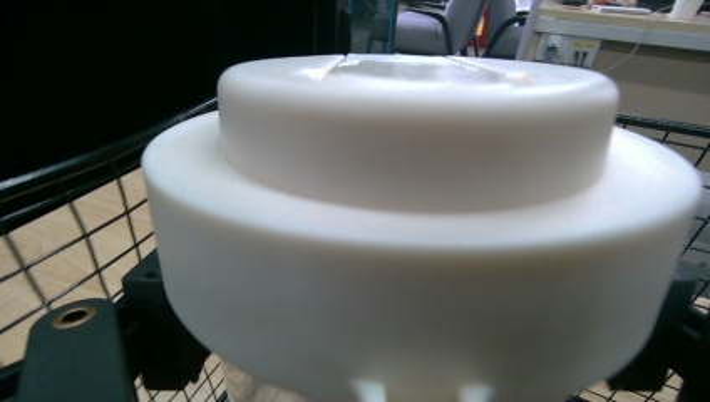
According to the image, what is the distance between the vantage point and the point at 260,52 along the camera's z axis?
4.028ft

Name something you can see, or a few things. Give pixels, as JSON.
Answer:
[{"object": "white lid", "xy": [419, 218]}]

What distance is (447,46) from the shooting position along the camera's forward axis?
2911 mm

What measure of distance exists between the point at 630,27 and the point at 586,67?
0.463 feet

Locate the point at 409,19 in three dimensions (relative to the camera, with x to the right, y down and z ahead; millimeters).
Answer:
(441, -1454, 2907)

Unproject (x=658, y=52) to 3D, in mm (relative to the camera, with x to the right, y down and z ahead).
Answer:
(893, -434, 1060)

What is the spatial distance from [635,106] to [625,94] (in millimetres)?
50

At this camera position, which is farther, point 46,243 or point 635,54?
point 635,54

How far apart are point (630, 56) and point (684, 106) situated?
22.5 cm

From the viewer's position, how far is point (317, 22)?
111.0cm

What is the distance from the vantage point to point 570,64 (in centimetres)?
115.4

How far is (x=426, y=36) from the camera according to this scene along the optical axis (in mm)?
2919

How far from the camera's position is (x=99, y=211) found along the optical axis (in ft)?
1.17

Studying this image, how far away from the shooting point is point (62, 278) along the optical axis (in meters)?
0.29

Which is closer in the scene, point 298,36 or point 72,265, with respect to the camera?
point 72,265

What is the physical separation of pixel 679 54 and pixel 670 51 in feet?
0.08

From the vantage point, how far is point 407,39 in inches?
117.60
